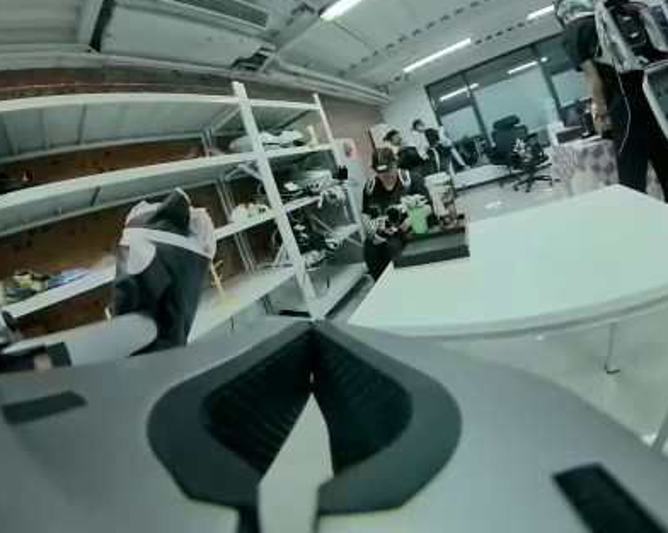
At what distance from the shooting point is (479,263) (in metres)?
0.617

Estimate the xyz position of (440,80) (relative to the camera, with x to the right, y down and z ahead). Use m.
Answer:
(2.267, -3.630, 4.130)

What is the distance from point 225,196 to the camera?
2.000 m

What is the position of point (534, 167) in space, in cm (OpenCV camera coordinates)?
(319.9, -136.6, 330.2)

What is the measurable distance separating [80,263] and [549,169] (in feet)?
19.672

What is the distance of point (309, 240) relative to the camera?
6.504 feet

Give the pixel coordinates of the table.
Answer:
[576,254]

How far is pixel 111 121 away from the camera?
1.044 metres

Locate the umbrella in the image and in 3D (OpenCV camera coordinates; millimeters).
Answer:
(166, 266), at (-126, 5, 175)

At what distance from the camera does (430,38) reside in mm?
2729

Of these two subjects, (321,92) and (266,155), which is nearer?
(266,155)

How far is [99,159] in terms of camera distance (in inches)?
49.40

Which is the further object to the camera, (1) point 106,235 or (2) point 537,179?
(2) point 537,179

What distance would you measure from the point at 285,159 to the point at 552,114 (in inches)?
192.98

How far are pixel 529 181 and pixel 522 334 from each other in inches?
170.67

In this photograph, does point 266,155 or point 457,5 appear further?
point 457,5

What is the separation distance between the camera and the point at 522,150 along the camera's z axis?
3.143 m

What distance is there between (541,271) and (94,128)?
2.102 meters

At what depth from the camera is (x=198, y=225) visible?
0.197 meters
